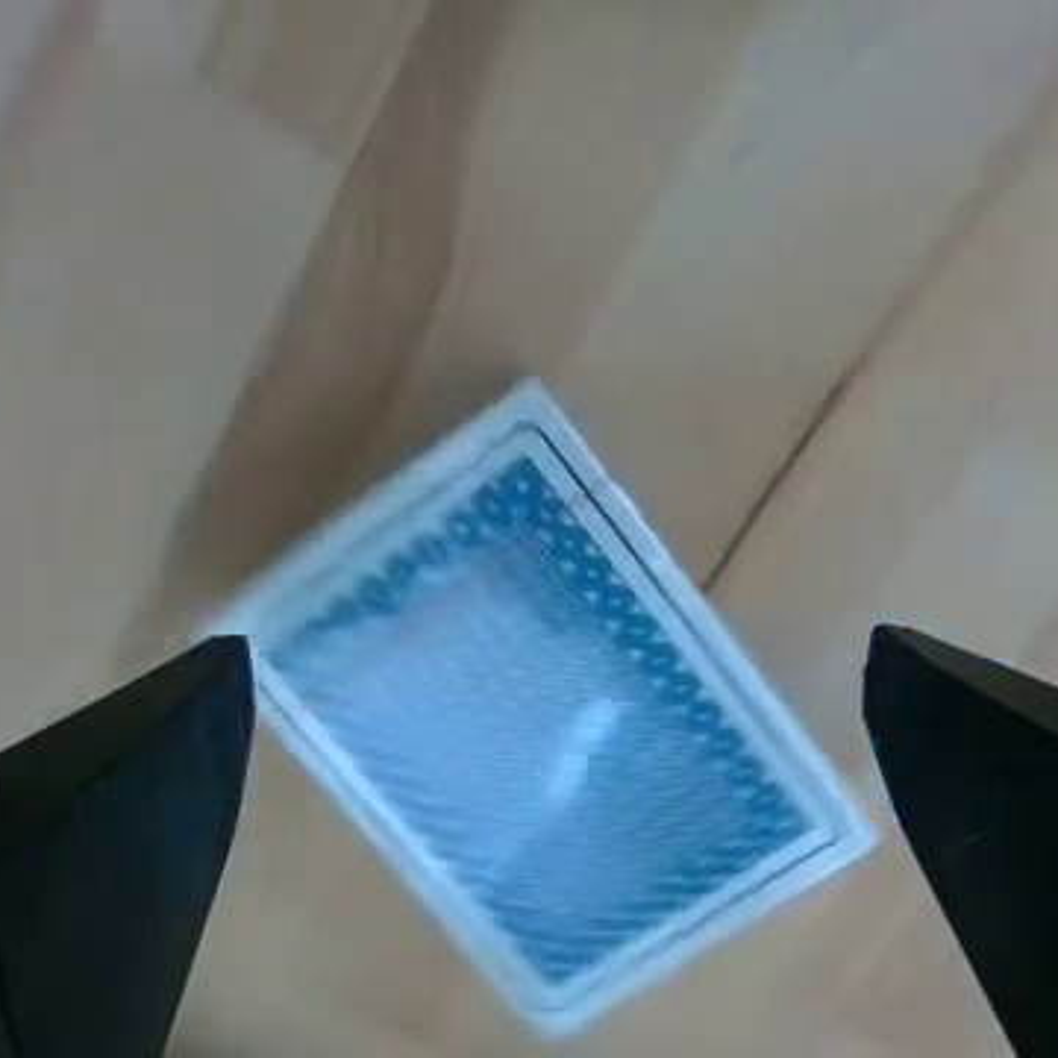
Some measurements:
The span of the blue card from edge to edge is nine centimetres.
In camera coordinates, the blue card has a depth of fifteen centimetres.
